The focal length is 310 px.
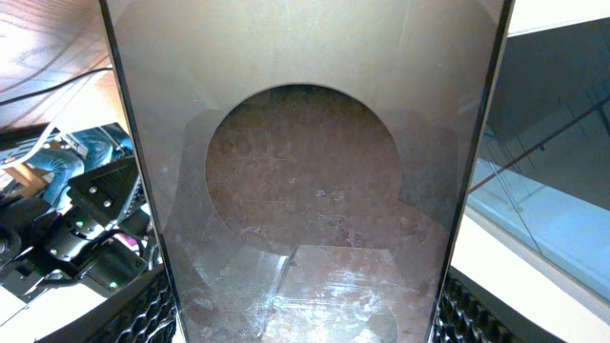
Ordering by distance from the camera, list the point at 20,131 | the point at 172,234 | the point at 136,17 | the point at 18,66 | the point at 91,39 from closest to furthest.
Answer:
the point at 136,17, the point at 172,234, the point at 18,66, the point at 91,39, the point at 20,131

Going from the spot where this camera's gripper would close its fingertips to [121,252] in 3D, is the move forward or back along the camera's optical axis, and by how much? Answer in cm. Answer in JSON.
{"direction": "forward", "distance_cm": 32.4}

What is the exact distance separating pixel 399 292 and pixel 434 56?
67 millimetres

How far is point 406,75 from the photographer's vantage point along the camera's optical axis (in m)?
0.073

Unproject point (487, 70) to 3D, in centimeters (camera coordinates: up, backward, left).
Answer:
(2.4, -7.3, -4.3)

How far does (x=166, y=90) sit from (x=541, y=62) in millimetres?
789

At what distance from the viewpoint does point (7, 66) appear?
34.5 centimetres

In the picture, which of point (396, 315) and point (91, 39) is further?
point (91, 39)

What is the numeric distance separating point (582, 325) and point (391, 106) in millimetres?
1264

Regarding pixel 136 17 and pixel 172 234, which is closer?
pixel 136 17

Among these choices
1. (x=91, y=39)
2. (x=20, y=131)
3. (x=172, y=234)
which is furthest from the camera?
(x=20, y=131)

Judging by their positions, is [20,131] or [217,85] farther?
[20,131]

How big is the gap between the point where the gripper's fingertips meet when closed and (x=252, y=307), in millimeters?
19

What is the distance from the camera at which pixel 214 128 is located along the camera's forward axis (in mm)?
79

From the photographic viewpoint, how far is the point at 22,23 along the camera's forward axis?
0.997 ft

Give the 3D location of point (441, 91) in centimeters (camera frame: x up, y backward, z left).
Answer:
(1.9, -7.5, -3.3)

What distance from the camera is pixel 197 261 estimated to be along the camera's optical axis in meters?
0.093

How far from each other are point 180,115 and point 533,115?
950mm

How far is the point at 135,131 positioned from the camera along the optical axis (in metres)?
0.080

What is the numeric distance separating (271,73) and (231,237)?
0.047 meters

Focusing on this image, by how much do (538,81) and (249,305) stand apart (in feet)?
2.715

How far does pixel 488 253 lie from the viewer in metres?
1.439

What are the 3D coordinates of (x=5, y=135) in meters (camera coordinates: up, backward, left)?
(0.055, -0.465, 0.458)

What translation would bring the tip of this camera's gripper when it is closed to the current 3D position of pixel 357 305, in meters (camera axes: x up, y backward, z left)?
(-0.008, -0.001, -0.017)

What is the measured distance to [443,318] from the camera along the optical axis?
9.2cm

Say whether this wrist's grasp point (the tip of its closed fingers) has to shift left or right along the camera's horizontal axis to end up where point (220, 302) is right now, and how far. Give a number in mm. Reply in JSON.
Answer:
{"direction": "left", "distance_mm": 27}

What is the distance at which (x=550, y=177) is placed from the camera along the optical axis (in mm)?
924
